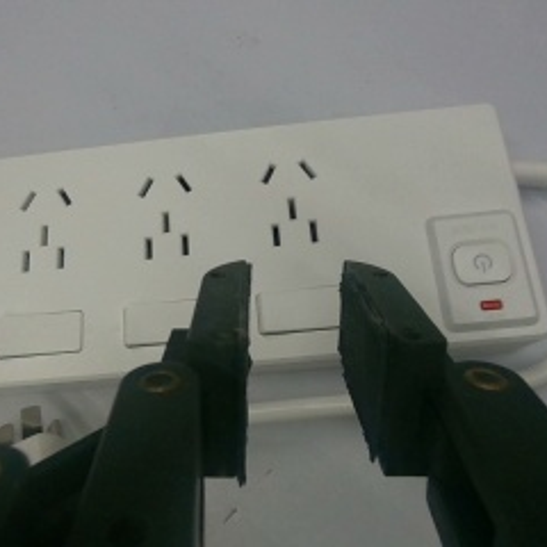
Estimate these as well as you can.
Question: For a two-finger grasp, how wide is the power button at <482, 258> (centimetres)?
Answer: About 1.7 centimetres.

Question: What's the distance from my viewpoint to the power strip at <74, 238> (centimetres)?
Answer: It's roughly 17.5 centimetres from the lens.

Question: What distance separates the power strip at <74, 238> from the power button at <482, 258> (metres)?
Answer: I get 0.138 metres.

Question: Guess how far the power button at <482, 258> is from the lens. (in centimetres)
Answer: 15.8 centimetres from the camera.

